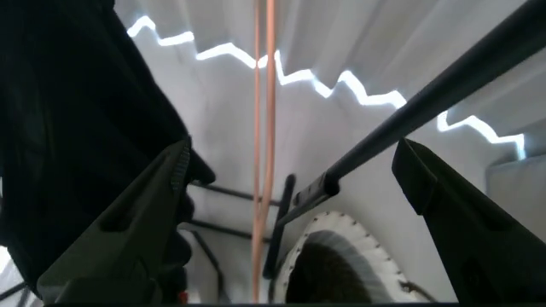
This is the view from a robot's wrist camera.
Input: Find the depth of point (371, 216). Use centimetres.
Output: 115.0 cm or so.
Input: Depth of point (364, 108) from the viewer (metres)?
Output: Roughly 1.206 m.
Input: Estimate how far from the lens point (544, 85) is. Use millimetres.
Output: It's 797 mm away.
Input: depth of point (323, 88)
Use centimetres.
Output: Somewhere near 118.4 cm.
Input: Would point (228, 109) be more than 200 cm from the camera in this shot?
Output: no
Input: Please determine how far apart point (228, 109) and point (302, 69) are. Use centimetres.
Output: Roughly 35.5 cm in a straight line.
